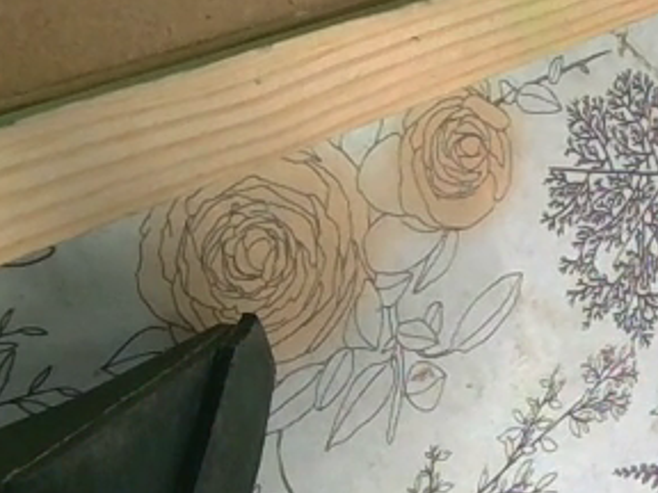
<question>Quick one: depth of the surface at column 346, row 165?</question>
<answer>Approximately 167mm.</answer>
<question>Verify: the surface at column 209, row 480 has smaller depth from the camera than the surface at column 316, row 101. Reply YES or NO.</question>
<answer>YES.</answer>
<question>depth of the surface at column 202, row 453</question>
<answer>Approximately 128mm.</answer>
